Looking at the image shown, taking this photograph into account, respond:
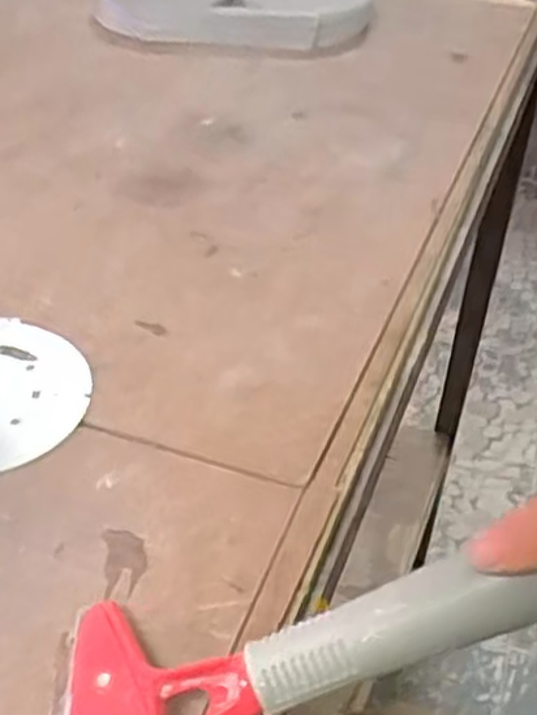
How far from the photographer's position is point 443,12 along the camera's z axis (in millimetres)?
711

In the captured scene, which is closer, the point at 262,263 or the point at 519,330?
the point at 262,263

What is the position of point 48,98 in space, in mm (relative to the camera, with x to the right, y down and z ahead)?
(-141, -163, 607)

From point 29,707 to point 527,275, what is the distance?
154.0 cm

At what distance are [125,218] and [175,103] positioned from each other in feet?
0.43

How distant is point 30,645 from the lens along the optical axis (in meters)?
0.30

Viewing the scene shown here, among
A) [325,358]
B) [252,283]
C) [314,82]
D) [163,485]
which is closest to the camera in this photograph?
[163,485]

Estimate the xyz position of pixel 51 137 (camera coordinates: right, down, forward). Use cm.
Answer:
(-13.2, -13.0, 56.9)

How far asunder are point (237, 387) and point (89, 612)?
0.436ft

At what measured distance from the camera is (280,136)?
0.57m

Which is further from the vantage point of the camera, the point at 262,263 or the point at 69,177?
the point at 69,177

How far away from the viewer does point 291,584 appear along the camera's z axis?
0.33 m

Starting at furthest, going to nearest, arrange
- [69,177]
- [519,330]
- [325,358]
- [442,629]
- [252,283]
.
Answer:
1. [519,330]
2. [69,177]
3. [252,283]
4. [325,358]
5. [442,629]

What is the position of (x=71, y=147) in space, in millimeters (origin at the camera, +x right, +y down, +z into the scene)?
(-118, -122, 559)

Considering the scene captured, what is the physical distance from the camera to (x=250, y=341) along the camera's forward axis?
424mm

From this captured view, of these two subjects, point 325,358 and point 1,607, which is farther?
point 325,358

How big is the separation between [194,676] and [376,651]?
60mm

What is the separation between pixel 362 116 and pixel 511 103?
0.10 metres

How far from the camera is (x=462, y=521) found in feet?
4.27

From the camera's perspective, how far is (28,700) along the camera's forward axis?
28.1cm

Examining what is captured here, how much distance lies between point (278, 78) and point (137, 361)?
29.0cm

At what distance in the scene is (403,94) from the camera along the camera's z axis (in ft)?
2.01

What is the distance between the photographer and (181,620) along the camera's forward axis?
0.31 meters
